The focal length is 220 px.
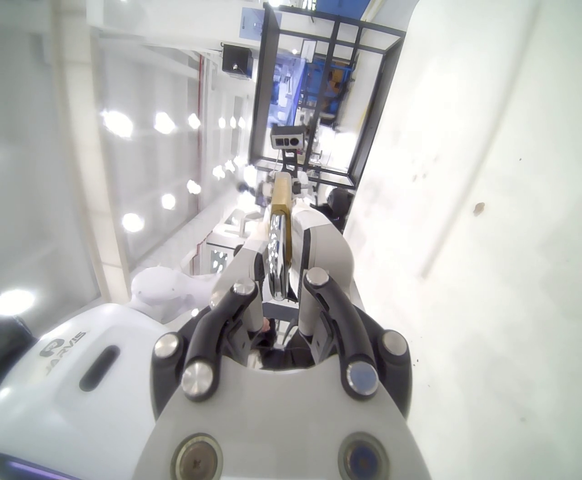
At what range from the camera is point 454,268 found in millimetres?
220

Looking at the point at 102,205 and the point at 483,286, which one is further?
the point at 102,205

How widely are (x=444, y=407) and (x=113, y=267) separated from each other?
4.891 meters

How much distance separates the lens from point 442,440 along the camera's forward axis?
0.587 ft

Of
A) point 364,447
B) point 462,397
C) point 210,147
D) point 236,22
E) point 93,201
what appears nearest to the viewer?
point 364,447

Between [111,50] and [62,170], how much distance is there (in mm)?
1945

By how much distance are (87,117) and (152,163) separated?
1279 millimetres

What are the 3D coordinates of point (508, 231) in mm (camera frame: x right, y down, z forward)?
(184, 1, 169)

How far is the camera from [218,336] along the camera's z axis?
0.068 meters

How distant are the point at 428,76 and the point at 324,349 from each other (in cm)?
44.4

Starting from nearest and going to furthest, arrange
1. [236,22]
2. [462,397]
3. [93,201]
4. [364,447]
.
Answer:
[364,447]
[462,397]
[236,22]
[93,201]

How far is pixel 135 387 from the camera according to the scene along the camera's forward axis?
29.4 centimetres

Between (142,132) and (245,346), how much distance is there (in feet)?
16.148

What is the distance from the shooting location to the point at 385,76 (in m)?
1.397

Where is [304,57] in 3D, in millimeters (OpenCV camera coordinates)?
(326, -3036, 3734)

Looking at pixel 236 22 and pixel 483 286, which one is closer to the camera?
pixel 483 286

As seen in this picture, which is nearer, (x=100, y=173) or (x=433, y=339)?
(x=433, y=339)

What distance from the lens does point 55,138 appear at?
2902 millimetres

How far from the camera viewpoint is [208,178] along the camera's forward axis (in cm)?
578.4

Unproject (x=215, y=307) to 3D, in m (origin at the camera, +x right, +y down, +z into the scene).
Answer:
(-0.026, 0.028, 0.079)

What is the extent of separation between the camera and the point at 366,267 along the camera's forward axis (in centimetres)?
45.2

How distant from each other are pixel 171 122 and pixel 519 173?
5.382m

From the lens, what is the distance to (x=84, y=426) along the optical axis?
238mm
